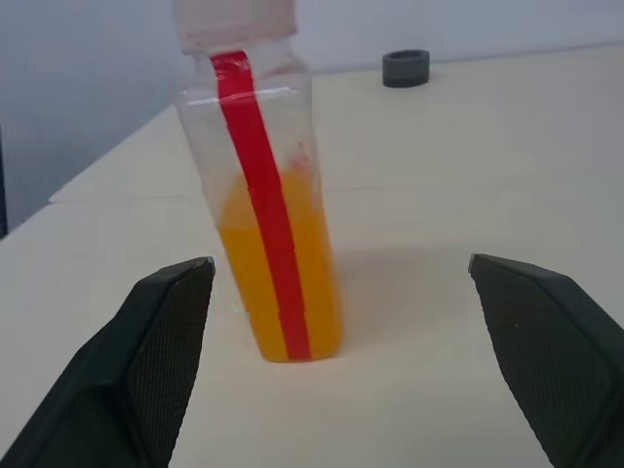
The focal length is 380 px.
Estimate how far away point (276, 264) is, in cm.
15.0
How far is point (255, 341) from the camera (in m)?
0.184
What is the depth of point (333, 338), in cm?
17.3
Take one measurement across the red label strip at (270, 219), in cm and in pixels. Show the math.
Actual size ≈ 12.7 cm
Edge pixels: (227, 53), (307, 359)
Size in the image = √((307 − 227)² + (359 − 53)²) = 316 px
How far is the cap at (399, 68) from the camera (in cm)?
46.3
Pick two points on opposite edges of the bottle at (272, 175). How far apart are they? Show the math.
Actual size ≈ 4.1 cm
Edge pixels: (203, 185), (319, 170)
Size in the image = √((319 − 203)² + (185 − 170)²) = 117 px
